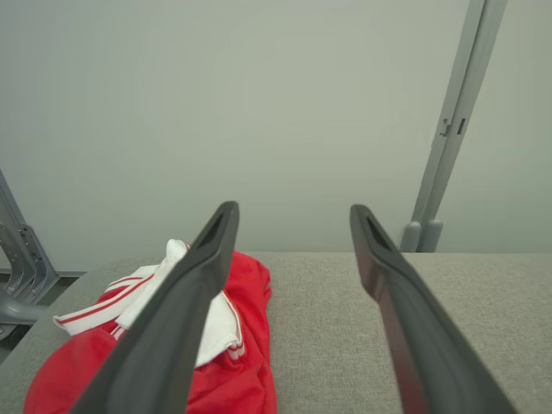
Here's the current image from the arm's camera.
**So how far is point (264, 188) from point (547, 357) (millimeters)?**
I'd say 479 millimeters.

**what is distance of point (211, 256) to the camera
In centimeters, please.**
8.6 centimeters, roughly.

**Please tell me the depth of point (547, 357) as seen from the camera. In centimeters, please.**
Roughly 24.2 centimeters from the viewpoint.

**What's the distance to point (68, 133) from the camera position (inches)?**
20.2 inches, roughly.

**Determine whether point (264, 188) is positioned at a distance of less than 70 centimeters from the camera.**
Yes.

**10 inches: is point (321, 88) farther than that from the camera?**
Yes.

